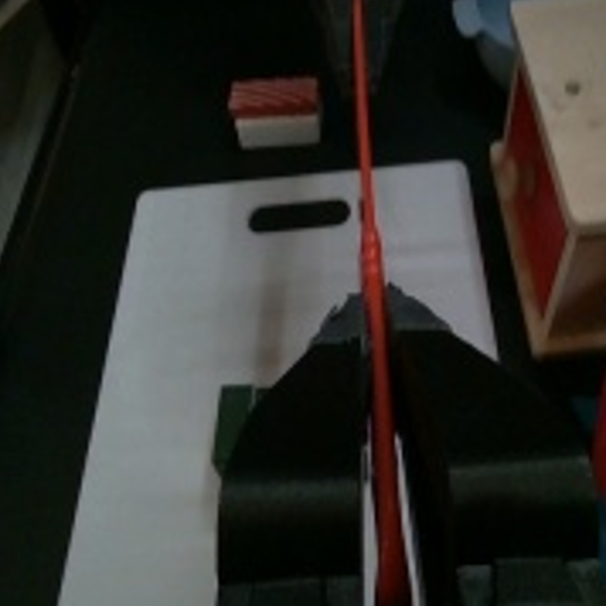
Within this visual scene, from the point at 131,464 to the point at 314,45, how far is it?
0.340m

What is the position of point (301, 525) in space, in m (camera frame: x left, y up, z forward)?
(0.000, -0.022, 0.073)

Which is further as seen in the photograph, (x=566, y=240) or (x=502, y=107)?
(x=502, y=107)

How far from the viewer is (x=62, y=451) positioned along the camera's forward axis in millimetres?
366

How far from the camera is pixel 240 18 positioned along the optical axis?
0.558 meters

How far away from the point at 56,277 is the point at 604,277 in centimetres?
39.1

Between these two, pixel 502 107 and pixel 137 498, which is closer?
pixel 137 498

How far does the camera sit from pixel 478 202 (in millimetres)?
410

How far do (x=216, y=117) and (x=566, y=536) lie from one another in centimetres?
46.4

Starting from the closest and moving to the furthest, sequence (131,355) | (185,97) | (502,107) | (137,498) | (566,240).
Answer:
1. (566,240)
2. (137,498)
3. (131,355)
4. (502,107)
5. (185,97)

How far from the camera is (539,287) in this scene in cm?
33.1

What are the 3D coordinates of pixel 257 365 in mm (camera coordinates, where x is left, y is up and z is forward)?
(31, -32, 375)

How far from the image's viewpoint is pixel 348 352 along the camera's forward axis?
4.06 inches

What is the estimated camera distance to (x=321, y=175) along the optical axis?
445mm

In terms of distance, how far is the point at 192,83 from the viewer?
519 mm

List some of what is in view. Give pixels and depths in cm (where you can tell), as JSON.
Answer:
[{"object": "knife", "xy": [365, 199]}, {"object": "red toy", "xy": [277, 103], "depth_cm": 44.4}]

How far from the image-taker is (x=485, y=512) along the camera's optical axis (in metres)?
0.070
